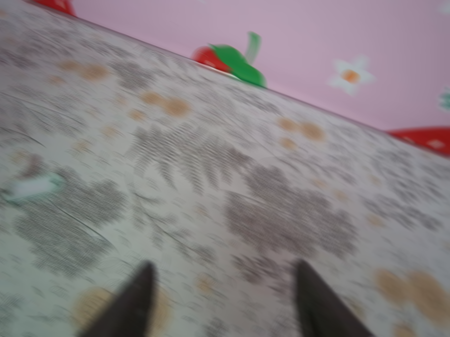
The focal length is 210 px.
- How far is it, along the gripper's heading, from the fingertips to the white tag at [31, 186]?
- 11.6 cm
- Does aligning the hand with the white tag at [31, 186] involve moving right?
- nope
